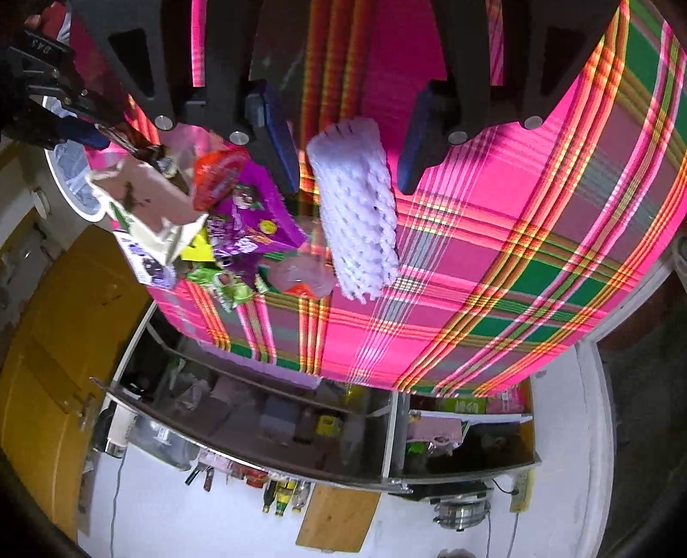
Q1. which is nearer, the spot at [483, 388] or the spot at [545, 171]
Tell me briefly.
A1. The spot at [545, 171] is closer.

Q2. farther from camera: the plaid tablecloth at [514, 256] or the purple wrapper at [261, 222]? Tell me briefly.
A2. Probably the plaid tablecloth.

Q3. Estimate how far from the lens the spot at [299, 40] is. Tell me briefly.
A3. 94 millimetres or so.

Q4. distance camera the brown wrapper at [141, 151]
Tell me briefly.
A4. 134 millimetres, roughly.

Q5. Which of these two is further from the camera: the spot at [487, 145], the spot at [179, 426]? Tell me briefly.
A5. The spot at [179, 426], I'd say.

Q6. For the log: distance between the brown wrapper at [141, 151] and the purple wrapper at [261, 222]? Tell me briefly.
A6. My estimate is 116 millimetres.

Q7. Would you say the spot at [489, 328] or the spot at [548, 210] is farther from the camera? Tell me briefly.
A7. That would be the spot at [489, 328].

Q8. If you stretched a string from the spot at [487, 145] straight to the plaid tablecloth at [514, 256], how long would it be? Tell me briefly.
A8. My estimate is 88 millimetres.

